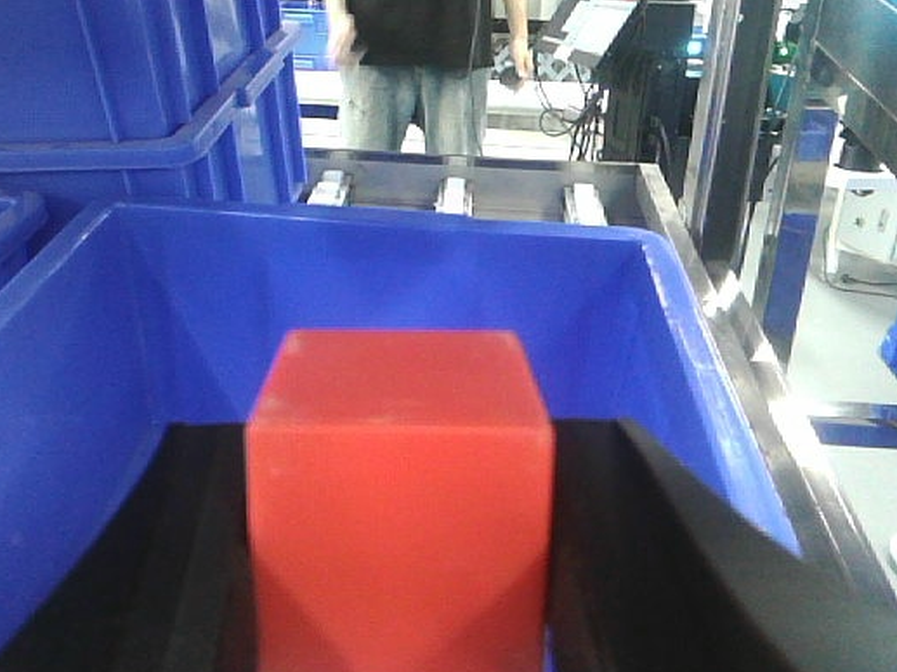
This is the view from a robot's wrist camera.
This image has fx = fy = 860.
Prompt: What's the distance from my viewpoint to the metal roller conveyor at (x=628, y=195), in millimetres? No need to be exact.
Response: Measured from the camera, the metal roller conveyor at (x=628, y=195) is 962 millimetres away.

